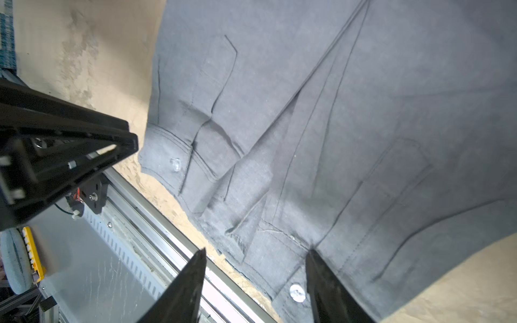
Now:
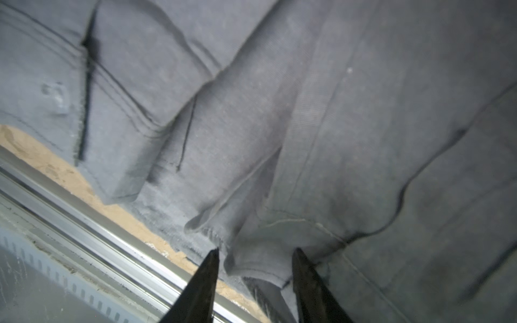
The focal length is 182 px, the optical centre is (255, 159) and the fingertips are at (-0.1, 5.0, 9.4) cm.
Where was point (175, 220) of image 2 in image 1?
[220, 231]
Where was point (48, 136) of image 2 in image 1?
[168, 181]
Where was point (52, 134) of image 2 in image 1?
[170, 180]
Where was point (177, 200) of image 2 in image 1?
[222, 218]
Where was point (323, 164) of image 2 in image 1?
[290, 198]
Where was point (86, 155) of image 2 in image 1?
[183, 190]
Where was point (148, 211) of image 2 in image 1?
[206, 225]
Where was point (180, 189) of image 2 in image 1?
[224, 212]
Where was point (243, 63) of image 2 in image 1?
[257, 149]
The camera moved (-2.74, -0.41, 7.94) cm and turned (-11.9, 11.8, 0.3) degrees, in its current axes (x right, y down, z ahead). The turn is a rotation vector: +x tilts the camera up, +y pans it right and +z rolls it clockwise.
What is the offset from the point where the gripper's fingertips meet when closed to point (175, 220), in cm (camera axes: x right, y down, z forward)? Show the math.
Match in image 1: (220, 231)
Lens distortion: small, but non-square pixels can throw off triangulation
Depth ≈ 12.1 cm
Right of the camera ≈ -5.4 cm
Down from the camera ≈ 3.8 cm
Offset = (right, down, depth) − fingertips = (-5.4, 3.8, 12.1) − (-0.1, 5.0, 9.4) = (-5.3, -1.2, 2.7) cm
If I closed now, would that point be between the fingertips? no
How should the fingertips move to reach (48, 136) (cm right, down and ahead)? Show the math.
Match in image 1: (168, 181)
Lens distortion: small
Without the rotation = (168, 181) rotated by (11.9, -11.8, -0.3) degrees = (117, 144)
Shift in x = 117 − 48 = 69 px
Pixels from centre = 117 − 255 = -138 px
Depth = (focal length × move right − pixels from centre × move ahead) ÷ shift = (182 × (-2.74) − (-138) × 7.94) ÷ 69 = (-498.68 − (-1095.72)) ÷ 69 = 597.04 ÷ 69 = 8.7 cm
Right of the camera = (x − centre x) × depth ÷ focal length = (48 − 255) × 8.7 ÷ 182 = -9.9 cm
Down from the camera = (y − centre y) × depth ÷ focal length = (136 − 159) × 8.7 ÷ 182 = -1.1 cm
Offset = (right, down, depth) − fingertips = (-9.9, -1.1, 8.7) − (-0.1, 5.0, 9.4) = (-9.8, -6.1, -0.7) cm
If I closed now, would that point be between the fingertips? no
